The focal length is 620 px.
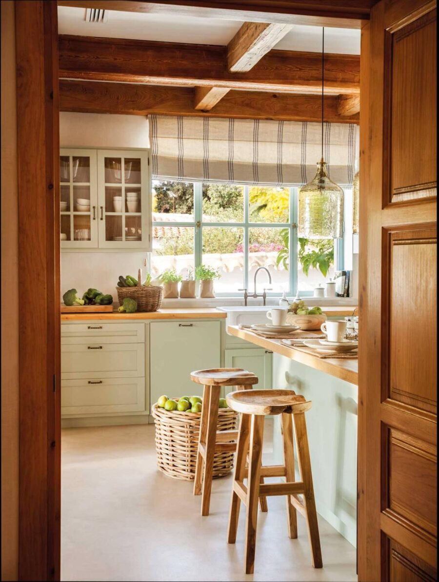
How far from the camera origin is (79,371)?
16.3ft

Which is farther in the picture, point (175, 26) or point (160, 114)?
point (160, 114)

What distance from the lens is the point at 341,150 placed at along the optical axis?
6098 millimetres

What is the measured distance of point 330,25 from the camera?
2.23 m

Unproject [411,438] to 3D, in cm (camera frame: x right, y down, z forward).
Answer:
(61, 47, 198)

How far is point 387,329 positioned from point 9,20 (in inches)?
60.1

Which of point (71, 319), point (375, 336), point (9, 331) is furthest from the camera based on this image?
point (71, 319)

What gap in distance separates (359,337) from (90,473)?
7.61 ft

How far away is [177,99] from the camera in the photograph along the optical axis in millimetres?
5539

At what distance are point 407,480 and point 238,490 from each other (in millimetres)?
1057

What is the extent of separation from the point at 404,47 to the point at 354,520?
6.74ft

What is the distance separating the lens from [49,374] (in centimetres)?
191

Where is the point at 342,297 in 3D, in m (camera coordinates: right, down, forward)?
(1.24, 0.07, 6.27)

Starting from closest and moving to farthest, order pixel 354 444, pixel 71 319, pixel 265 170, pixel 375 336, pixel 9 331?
pixel 9 331, pixel 375 336, pixel 354 444, pixel 71 319, pixel 265 170

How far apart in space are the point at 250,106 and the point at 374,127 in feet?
12.1

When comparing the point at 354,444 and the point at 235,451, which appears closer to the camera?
the point at 354,444

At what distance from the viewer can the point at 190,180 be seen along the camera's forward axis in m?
5.77

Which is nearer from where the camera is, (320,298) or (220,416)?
(220,416)

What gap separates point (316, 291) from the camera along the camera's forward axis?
20.4 feet

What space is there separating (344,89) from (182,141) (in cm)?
158

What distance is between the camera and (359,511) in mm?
2307

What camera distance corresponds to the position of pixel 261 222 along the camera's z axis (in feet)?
20.4

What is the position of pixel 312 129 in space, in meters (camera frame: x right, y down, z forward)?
(0.90, -1.56, 6.00)
